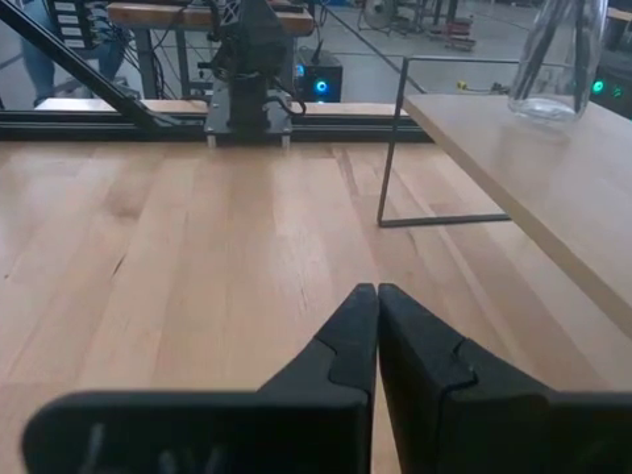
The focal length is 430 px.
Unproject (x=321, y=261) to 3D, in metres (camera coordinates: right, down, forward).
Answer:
(0.006, 0.023, 0.413)

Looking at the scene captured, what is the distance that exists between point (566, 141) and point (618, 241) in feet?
0.451

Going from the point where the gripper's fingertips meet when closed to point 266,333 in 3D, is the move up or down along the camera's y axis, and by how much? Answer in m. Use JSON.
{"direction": "down", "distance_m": 0.057}

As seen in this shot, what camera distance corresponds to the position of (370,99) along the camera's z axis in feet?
9.563

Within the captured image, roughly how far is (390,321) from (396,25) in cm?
471.9

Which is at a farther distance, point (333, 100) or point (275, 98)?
point (333, 100)

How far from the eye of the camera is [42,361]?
0.308 metres

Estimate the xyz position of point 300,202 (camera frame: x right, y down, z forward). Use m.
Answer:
(-0.017, -0.041, 0.503)

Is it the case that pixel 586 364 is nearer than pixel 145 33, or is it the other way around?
pixel 586 364

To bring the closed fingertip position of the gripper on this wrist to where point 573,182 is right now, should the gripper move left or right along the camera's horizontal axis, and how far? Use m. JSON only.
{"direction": "right", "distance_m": 0.139}

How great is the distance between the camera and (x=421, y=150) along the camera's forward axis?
2.108ft

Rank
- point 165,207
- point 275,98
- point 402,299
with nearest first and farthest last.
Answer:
1. point 402,299
2. point 165,207
3. point 275,98

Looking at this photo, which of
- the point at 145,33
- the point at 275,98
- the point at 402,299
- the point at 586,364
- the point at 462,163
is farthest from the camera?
the point at 145,33

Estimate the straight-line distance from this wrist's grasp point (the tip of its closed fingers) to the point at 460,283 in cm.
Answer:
31.3

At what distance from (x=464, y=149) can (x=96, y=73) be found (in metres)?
0.512

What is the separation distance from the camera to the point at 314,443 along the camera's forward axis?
0.034m

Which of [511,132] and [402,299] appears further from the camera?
[511,132]

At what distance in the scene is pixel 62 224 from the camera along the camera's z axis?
0.444 m

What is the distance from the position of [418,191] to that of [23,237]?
430 mm

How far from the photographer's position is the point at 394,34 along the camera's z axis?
13.661ft

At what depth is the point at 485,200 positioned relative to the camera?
1.727ft

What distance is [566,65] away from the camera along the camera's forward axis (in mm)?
318

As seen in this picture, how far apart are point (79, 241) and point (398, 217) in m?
0.328

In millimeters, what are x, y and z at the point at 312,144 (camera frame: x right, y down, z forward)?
(-4, -139, 641)

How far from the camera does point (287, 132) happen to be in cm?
62.3

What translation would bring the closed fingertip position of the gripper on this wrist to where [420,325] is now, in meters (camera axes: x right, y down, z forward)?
(0.003, -0.002, -0.029)

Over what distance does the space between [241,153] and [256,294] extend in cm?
28.8
